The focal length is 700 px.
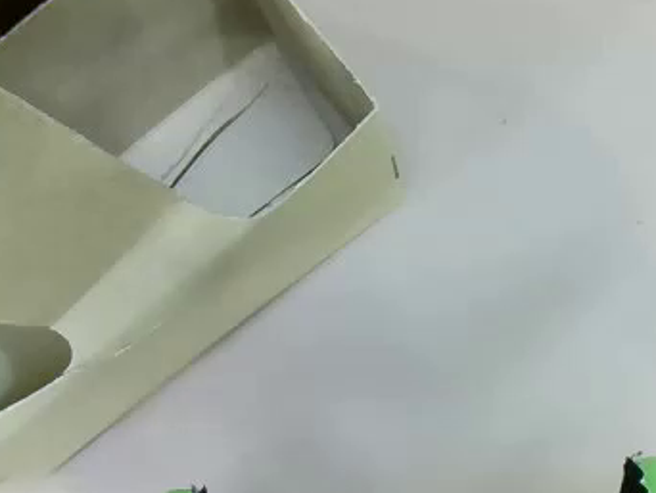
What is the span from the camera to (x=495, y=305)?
0.758ft

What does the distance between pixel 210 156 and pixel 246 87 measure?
0.030 m

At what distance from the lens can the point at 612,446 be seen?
21.5cm

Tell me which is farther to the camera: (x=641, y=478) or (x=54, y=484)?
(x=54, y=484)

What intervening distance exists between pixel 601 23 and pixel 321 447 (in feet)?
0.613

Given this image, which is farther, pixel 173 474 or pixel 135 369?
pixel 173 474

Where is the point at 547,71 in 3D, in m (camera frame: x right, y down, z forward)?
(0.079, -0.065, 0.241)

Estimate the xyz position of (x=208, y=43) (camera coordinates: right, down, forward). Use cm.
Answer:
(-4.4, -7.4, 24.3)

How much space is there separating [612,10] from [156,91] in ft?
0.568

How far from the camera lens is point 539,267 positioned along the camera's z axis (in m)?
0.230

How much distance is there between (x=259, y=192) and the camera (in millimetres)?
256

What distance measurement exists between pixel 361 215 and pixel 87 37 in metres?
0.106

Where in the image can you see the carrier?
(144, 233)

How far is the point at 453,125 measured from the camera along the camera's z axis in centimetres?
24.5

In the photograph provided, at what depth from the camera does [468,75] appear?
0.247 metres

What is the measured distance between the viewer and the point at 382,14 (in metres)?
0.257

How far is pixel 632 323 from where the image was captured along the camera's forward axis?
0.220m

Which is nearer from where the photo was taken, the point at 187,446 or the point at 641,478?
the point at 641,478
